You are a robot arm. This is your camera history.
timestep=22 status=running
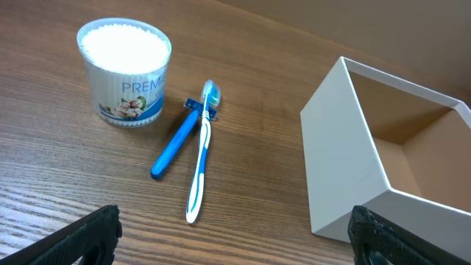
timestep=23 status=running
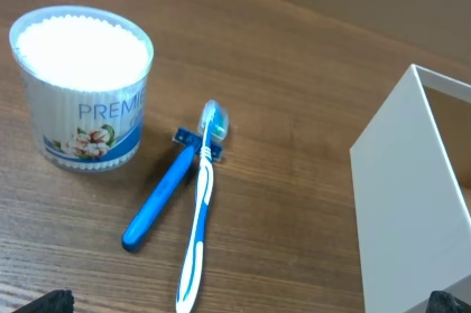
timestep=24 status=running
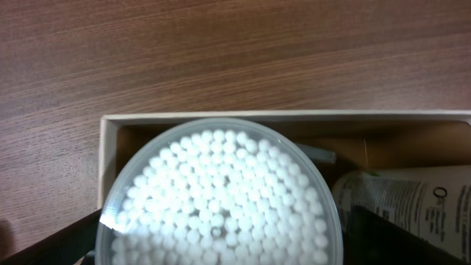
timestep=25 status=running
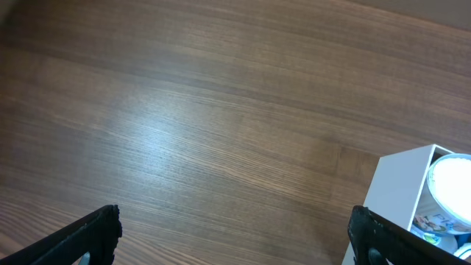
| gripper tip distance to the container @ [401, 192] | 0.28 m. |
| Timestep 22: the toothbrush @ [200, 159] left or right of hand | Left. |
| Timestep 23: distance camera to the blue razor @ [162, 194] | 0.25 m. |
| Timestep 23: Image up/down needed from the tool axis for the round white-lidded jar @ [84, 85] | Up. |
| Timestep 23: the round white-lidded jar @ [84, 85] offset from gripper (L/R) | 0.10 m left. |
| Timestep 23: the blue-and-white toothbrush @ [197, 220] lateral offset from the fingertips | 0.04 m left. |
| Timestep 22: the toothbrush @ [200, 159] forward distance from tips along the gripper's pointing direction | 0.14 m. |
